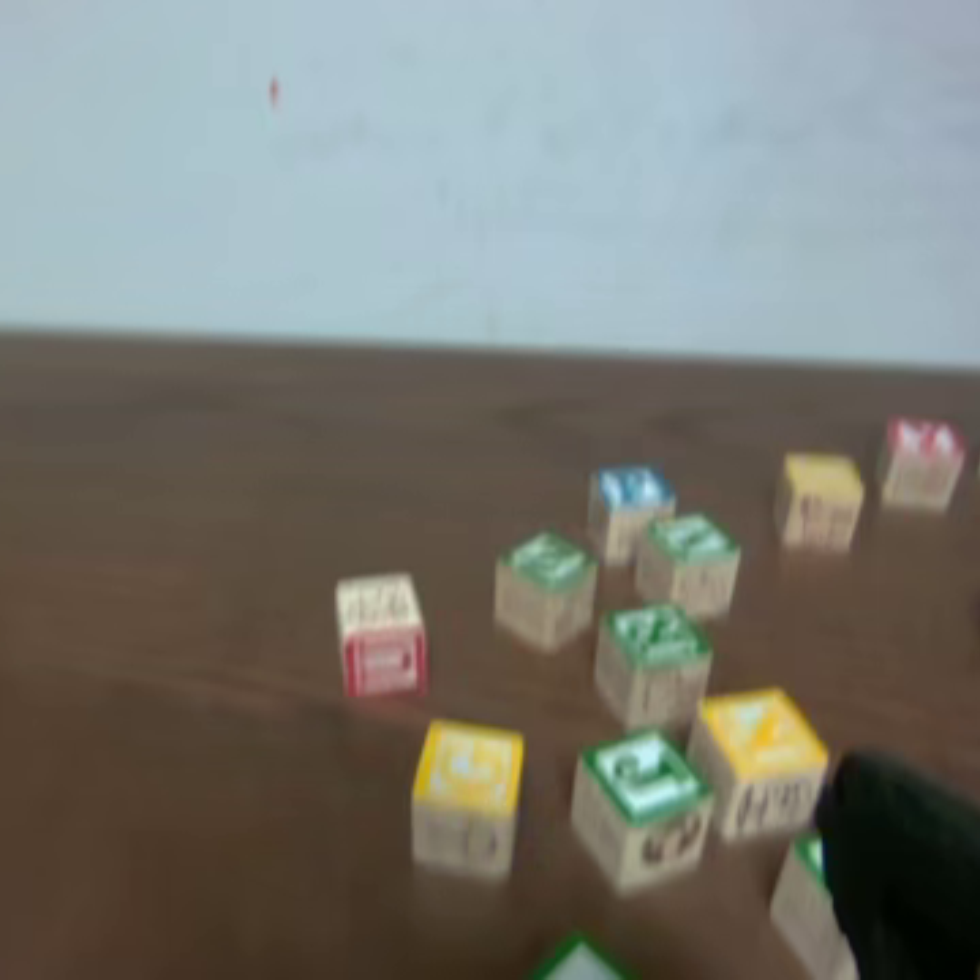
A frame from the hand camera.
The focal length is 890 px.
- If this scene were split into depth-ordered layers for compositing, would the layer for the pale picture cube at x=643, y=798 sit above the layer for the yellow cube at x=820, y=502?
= yes
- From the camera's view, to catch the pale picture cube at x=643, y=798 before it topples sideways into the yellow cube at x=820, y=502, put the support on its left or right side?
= right
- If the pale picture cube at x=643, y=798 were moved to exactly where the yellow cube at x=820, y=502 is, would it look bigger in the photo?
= no
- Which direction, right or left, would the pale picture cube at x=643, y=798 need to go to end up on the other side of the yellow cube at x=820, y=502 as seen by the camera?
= right
